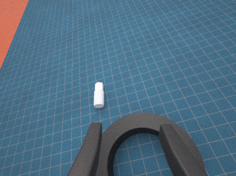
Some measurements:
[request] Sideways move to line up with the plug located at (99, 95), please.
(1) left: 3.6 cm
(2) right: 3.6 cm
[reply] 1
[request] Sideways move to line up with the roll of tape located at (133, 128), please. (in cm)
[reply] Right: 1.1 cm.
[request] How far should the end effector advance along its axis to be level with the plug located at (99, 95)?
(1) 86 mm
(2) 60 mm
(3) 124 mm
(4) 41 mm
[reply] 3
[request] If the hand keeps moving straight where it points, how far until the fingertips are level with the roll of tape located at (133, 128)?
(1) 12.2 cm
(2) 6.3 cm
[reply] 2
